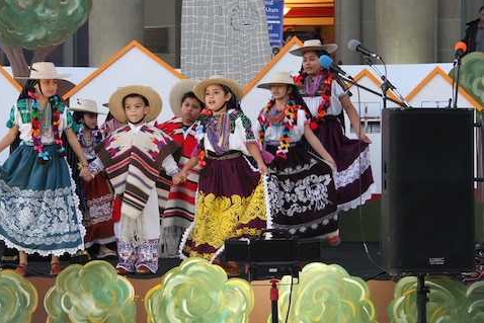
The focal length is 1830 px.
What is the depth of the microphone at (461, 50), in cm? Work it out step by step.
Edge pixels: (459, 41), (460, 59)
Actual span across the line of sight ≈ 12.9 cm
Span in pixels = √((460 - 459)² + (59 - 41)²) = 18 px
Distance = focal length · actual span / span in pixels = 1830 · 12.9 / 18 = 1311.5 cm
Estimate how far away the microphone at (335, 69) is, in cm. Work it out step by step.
Edge pixels: (321, 54), (350, 81)
Actual span across the line of sight ≈ 28.3 cm
Span in pixels = √((350 - 321)² + (81 - 54)²) = 40 px
Distance = focal length · actual span / span in pixels = 1830 · 28.3 / 40 = 1294.7 cm
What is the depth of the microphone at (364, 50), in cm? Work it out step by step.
Edge pixels: (347, 43), (381, 57)
Actual span across the line of sight ≈ 25.8 cm
Span in pixels = √((381 - 347)² + (57 - 43)²) = 37 px
Distance = focal length · actual span / span in pixels = 1830 · 25.8 / 37 = 1276.1 cm
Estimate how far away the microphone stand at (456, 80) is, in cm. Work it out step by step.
Edge pixels: (458, 52), (453, 107)
Actual span across the line of sight ≈ 38.2 cm
Span in pixels = √((458 - 453)² + (107 - 52)²) = 55 px
Distance = focal length · actual span / span in pixels = 1830 · 38.2 / 55 = 1271.0 cm
